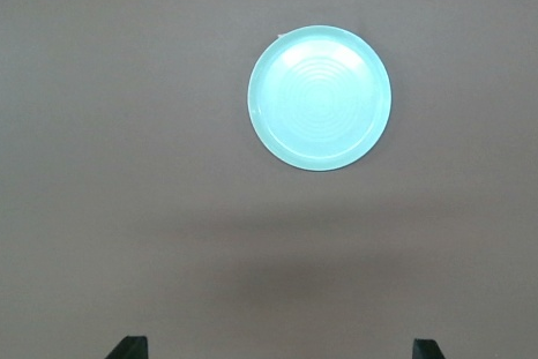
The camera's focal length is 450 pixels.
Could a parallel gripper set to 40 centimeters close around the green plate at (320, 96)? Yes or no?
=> yes
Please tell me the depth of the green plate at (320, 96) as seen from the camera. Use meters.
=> Along the camera's viewing axis, the green plate at (320, 96) is 0.589 meters out.
